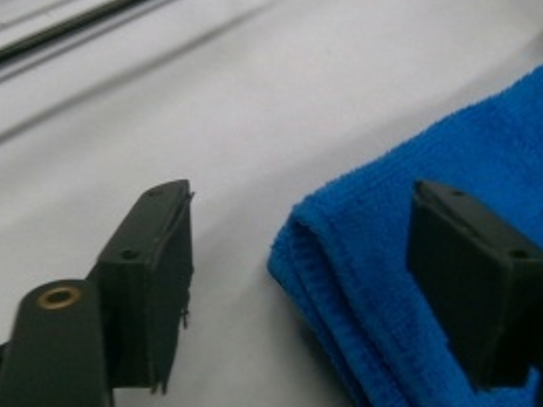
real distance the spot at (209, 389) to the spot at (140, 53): 11.0 cm
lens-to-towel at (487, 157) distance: 14.9 cm
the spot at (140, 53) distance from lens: 15.3 cm
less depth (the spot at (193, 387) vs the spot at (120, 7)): the spot at (193, 387)
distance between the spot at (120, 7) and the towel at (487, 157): 13.6 cm
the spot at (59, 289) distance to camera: 6.5 cm
